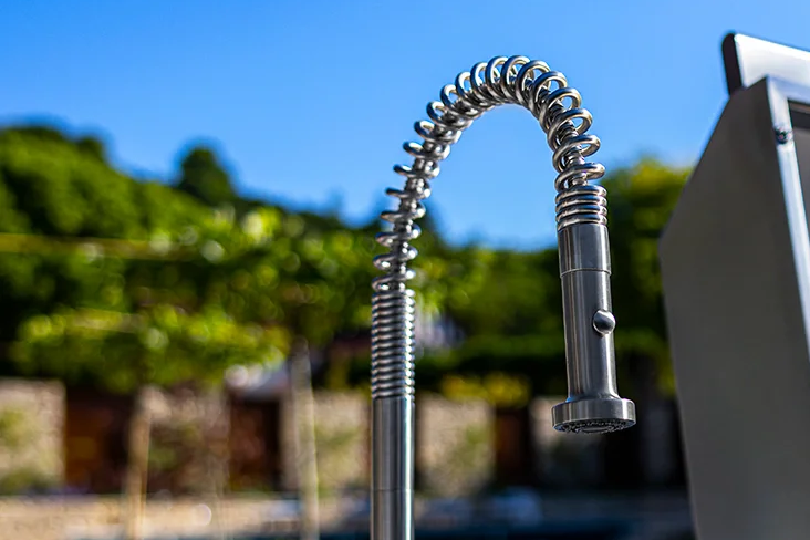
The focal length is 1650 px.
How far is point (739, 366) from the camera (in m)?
1.355
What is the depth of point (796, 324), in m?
1.299
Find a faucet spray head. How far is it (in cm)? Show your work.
Position in the image: (588, 326)
Edges: (583, 193), (593, 433)
Apparent span = sqrt((593 - 583)**2 + (433 - 193)**2) = 240 px
Actual span ~ 13.8 cm
Depth = focal length * actual span / apparent span = 1650 * 13.8 / 240 = 94.9 cm
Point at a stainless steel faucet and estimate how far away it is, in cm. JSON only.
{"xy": [391, 398], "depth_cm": 111.7}
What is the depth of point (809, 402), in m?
1.289
